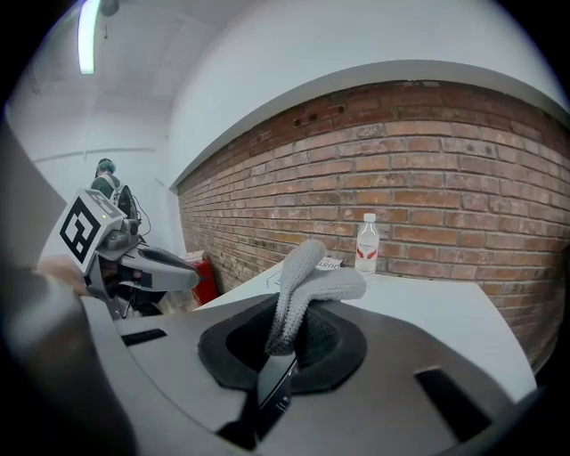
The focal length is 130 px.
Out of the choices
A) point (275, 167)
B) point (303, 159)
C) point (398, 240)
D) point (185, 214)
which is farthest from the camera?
point (185, 214)

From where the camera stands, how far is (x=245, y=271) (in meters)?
0.93

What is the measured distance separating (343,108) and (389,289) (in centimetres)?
65.6

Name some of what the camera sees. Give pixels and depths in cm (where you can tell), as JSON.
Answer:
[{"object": "cloth", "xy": [306, 276], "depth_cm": 10.0}, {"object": "phone", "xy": [270, 385]}]

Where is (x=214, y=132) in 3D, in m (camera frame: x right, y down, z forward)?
(-0.441, -0.584, 0.670)

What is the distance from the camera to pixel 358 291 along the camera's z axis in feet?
0.30

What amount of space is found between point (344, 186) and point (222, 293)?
156.4cm

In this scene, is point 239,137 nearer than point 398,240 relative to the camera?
No

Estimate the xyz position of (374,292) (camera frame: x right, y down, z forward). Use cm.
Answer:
(26.4, 19.6, 33.6)

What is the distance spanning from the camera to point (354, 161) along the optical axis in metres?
0.42

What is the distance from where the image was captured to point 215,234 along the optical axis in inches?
45.04

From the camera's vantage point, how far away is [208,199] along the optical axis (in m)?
1.12

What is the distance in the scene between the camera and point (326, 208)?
1.679ft

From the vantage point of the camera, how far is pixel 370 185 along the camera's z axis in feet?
1.32

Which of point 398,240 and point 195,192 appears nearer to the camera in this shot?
point 398,240

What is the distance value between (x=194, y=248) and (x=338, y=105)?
2.13 metres

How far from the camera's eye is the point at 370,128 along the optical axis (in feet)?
1.18

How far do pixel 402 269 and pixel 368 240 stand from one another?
8.69 inches
